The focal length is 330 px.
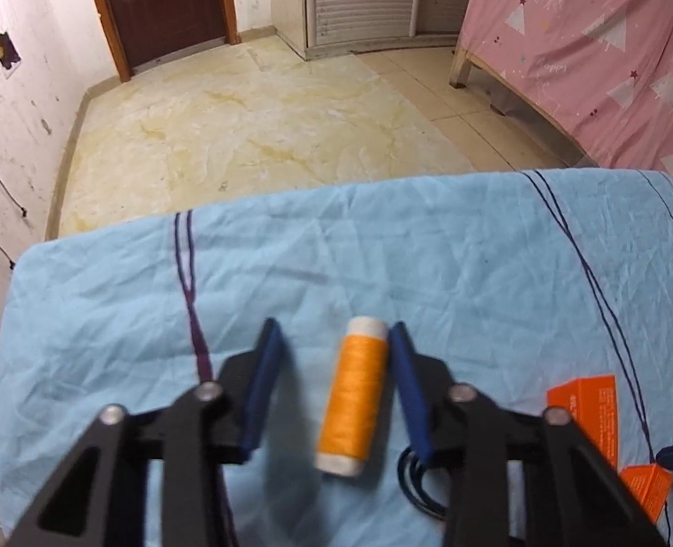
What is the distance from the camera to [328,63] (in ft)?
5.43

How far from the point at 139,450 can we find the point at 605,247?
0.24m

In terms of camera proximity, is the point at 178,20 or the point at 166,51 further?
the point at 166,51

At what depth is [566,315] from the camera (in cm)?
13.5

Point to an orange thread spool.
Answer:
[354,400]

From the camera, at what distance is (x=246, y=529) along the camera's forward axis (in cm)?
9.1

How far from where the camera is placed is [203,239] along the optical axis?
14.7 cm

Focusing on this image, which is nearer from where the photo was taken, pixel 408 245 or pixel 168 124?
pixel 408 245

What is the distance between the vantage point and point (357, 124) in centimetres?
135.5

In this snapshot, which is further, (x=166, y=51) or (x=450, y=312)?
(x=166, y=51)

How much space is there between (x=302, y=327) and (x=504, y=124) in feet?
5.78

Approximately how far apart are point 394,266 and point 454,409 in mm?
79

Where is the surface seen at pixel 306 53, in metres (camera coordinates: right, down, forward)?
(-0.180, -1.301, 1.631)

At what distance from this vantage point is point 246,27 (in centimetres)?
180.0

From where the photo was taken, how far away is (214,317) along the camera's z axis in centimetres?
13.0

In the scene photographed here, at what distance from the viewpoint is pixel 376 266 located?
144mm

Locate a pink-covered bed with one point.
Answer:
[623,35]

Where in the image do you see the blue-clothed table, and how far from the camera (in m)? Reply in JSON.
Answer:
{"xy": [489, 264], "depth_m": 0.147}

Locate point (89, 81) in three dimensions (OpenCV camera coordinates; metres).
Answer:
(-1.734, -1.312, 1.505)

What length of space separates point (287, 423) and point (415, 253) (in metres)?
0.09
